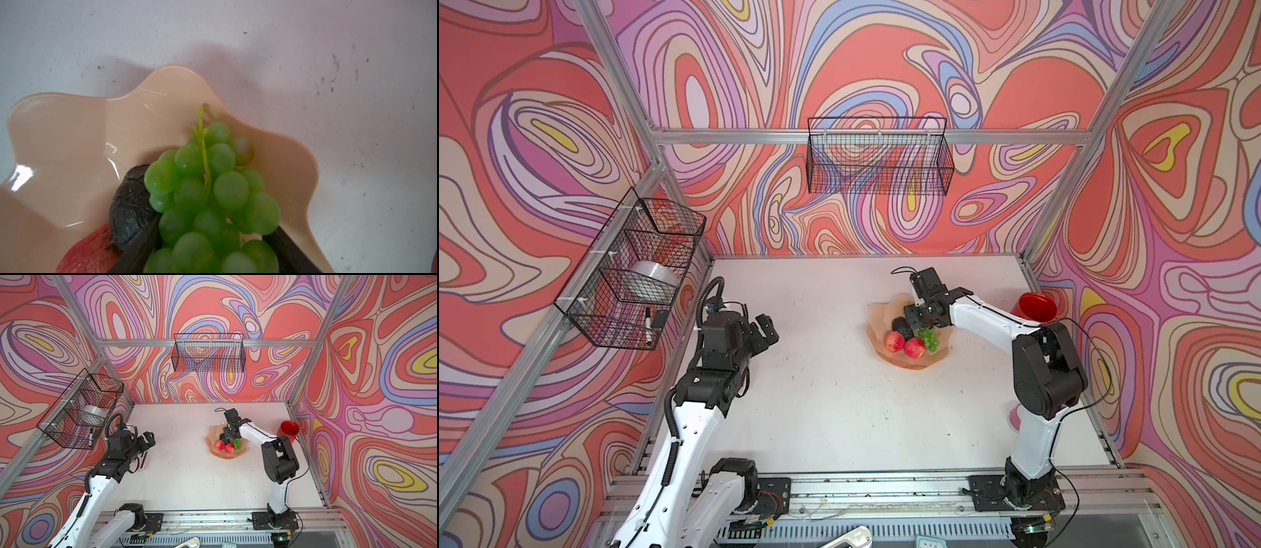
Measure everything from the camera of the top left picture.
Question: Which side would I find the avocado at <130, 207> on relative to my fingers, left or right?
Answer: Left

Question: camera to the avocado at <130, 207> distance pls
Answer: ~11.1 centimeters

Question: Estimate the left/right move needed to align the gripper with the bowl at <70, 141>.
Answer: Left: 10.9 centimeters

